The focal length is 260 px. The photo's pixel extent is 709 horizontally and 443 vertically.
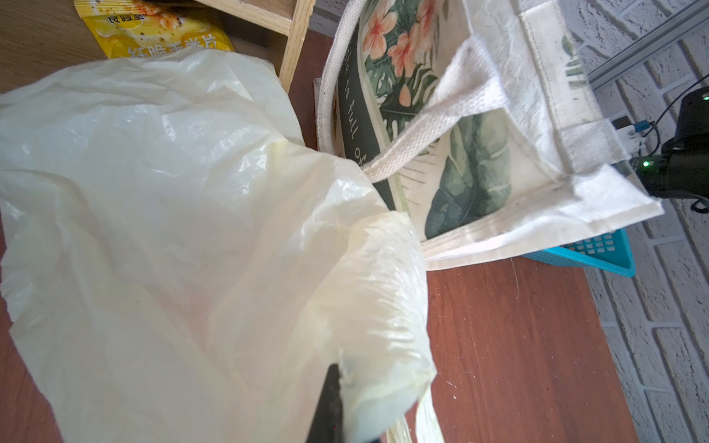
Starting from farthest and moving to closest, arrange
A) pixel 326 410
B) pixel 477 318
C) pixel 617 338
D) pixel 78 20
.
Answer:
pixel 617 338, pixel 477 318, pixel 78 20, pixel 326 410

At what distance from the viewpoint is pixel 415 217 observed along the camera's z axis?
198 millimetres

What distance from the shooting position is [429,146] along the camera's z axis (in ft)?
0.637

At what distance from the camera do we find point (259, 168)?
0.213m

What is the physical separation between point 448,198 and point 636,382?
2.362ft

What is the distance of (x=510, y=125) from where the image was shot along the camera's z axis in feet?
0.416

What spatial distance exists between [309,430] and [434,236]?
14.6 cm

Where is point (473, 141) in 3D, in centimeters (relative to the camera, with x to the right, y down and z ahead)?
(6.7, -4.2, 15.0)

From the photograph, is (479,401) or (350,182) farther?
(479,401)

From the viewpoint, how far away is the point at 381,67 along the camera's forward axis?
221 mm

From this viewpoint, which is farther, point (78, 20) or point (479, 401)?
point (479, 401)

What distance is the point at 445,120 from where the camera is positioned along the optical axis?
0.470 feet

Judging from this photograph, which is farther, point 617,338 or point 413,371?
point 617,338

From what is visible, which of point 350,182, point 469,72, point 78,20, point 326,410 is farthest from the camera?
point 78,20

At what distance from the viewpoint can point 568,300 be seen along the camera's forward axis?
53.9 centimetres

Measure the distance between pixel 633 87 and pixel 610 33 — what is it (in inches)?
5.12

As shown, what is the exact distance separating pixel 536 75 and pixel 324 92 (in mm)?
197

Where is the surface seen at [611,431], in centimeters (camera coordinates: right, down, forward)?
(46.5, 35.6, 47.7)

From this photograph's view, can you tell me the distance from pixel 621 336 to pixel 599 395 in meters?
0.167

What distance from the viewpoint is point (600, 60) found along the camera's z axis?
61.5 centimetres

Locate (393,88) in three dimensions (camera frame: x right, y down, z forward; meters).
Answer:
(0.032, -0.102, 0.217)

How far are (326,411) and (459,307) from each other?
385 millimetres

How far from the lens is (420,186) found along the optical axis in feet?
0.650
